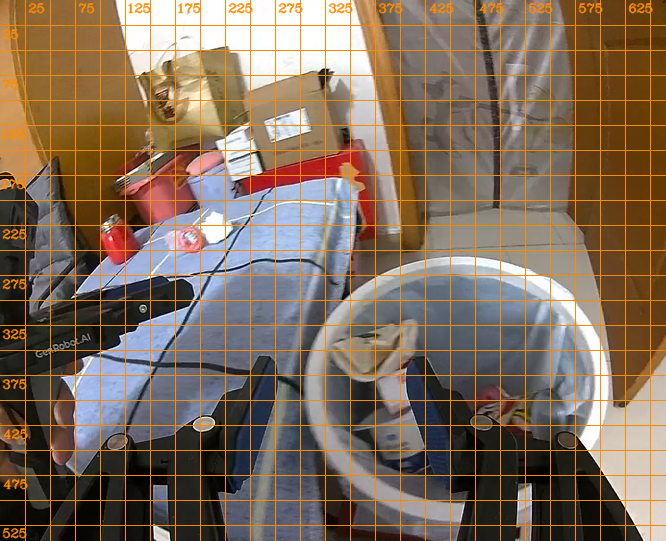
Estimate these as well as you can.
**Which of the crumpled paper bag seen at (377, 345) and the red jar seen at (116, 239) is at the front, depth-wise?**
The crumpled paper bag.

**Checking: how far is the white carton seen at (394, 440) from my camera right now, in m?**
0.232 metres.

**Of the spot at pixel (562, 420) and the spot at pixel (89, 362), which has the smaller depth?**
The spot at pixel (562, 420).

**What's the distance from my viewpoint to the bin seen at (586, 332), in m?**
0.187 metres.

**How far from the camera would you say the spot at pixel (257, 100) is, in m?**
0.804 metres.

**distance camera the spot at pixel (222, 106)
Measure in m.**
0.838 metres.

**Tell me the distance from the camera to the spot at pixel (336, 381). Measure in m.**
0.246 metres.

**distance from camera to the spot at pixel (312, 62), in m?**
0.860 metres.

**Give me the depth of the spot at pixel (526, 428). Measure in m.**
0.164 metres.

